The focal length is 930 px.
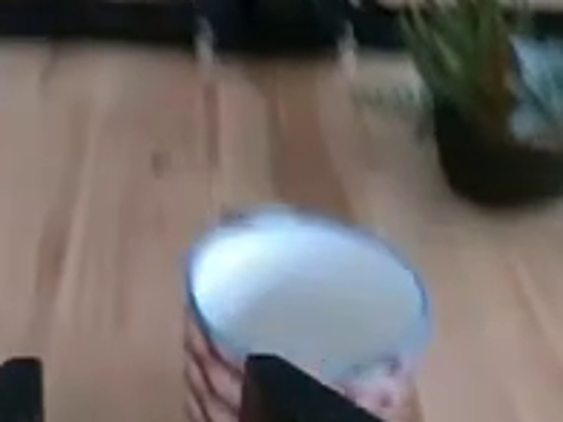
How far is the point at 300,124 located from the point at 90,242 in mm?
197

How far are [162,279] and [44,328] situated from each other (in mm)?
73

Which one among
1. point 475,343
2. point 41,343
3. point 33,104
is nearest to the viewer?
point 41,343

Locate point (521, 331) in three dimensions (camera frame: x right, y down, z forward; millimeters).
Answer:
(115, 61, 504)

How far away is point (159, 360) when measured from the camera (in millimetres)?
449

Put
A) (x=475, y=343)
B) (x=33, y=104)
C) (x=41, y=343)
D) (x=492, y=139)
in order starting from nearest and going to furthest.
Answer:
(x=41, y=343) → (x=475, y=343) → (x=492, y=139) → (x=33, y=104)

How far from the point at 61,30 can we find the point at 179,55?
3.82 inches

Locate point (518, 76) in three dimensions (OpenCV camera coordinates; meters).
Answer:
(0.120, -0.071, 0.539)

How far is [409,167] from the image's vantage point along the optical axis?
626mm

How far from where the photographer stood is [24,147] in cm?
59.7

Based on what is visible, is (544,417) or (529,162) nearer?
(544,417)

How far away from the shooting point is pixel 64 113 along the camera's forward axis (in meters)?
0.64

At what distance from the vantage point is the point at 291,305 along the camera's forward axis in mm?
376

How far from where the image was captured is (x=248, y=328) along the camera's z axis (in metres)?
0.37

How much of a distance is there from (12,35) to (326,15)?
0.25 m

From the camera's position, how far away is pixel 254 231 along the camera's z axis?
36.1 cm

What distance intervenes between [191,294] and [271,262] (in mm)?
50

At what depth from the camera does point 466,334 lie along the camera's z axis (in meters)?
0.50

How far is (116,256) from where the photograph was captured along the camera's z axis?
1.679ft

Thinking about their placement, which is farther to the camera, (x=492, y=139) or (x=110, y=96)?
(x=110, y=96)

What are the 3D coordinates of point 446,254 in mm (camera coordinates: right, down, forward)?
(87, 24, 552)

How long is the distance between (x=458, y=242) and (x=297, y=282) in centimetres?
21.1

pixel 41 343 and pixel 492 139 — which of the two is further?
pixel 492 139
